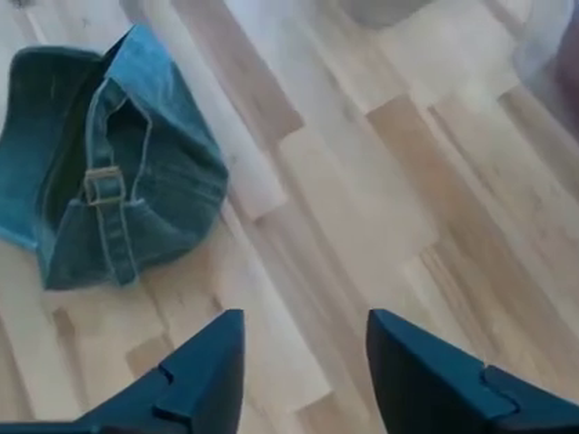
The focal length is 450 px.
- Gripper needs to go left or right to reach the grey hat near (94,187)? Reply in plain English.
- The grey hat near (94,187) is positioned to the gripper's left.
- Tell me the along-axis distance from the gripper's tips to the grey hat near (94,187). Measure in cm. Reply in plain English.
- Counting only the direction the gripper points, the grey hat near (94,187) is ahead of the jaw tips by 18.5 cm.
